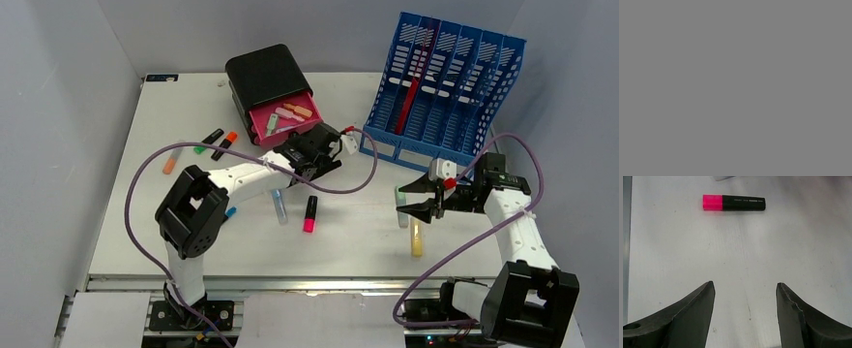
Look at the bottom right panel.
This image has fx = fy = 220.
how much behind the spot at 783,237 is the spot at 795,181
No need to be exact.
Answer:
6 cm
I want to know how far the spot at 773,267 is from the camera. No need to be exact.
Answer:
33 cm
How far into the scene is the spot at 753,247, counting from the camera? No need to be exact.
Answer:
34 cm
